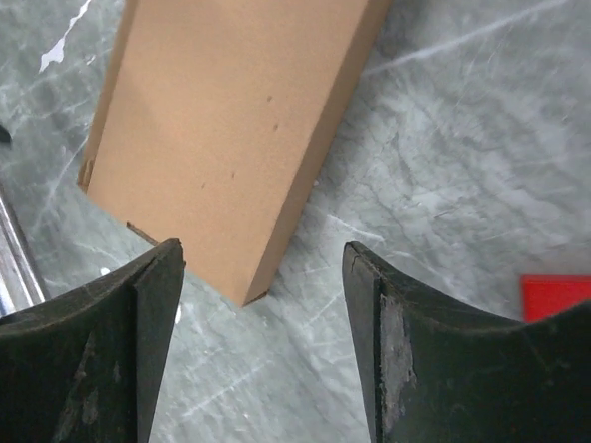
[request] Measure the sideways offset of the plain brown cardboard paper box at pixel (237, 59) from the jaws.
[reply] Left: 1.7 cm
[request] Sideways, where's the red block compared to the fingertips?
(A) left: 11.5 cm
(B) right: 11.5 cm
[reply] B
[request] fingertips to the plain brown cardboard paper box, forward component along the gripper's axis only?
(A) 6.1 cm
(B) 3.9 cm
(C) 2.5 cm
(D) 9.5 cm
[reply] D
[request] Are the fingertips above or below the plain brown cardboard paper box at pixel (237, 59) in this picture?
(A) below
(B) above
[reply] A
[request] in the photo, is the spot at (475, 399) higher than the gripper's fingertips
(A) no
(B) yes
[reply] A
